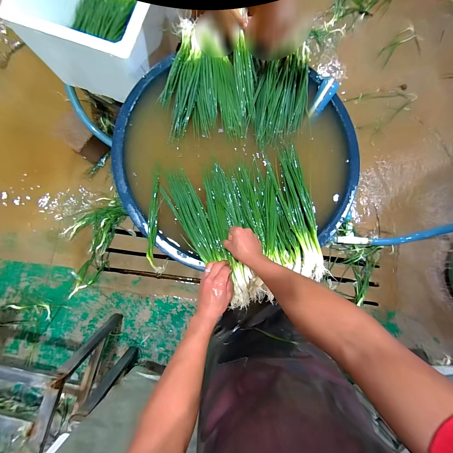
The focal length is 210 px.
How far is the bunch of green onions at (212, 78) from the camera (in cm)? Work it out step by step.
Endpoints: (196, 20), (196, 135)
True size ≈ 36.2 cm
Size in pixels = 135 - 20 = 115 px
Depth = focal length * true size / size in pixels = 210 * 36.2 / 115 = 66.1 cm
